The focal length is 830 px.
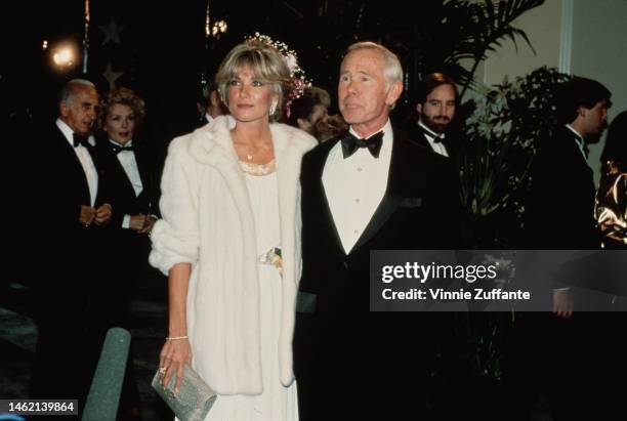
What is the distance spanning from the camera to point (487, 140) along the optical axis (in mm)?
5574

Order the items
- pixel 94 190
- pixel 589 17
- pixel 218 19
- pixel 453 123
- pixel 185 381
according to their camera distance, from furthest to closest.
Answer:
pixel 218 19 > pixel 589 17 > pixel 453 123 > pixel 94 190 > pixel 185 381

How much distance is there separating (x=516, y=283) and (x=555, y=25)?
4623mm

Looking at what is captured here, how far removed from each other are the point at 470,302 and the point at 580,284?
119 cm

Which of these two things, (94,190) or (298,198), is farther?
(94,190)

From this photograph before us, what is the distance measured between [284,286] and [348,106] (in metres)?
0.74

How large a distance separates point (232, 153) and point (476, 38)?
430cm

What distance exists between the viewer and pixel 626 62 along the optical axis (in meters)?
9.27

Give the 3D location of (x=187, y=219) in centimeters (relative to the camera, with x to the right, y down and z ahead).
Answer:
(-45, 3, 301)

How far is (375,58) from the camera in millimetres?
3191

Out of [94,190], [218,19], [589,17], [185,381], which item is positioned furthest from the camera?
[218,19]

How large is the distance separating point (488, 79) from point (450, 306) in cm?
478

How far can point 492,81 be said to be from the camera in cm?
922

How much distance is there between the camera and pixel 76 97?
16.9 feet

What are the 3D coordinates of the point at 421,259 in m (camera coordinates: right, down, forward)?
(0.41, 0.19, 3.14)

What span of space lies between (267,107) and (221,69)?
0.23 meters

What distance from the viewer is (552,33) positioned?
8.96 metres

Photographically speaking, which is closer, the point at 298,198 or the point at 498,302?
the point at 298,198

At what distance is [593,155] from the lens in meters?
9.14

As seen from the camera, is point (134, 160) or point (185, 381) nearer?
point (185, 381)

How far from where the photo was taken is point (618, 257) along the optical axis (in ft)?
13.7

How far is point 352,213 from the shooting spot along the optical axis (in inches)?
125

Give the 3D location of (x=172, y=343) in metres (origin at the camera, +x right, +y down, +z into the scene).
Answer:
(-0.51, 0.48, 3.01)
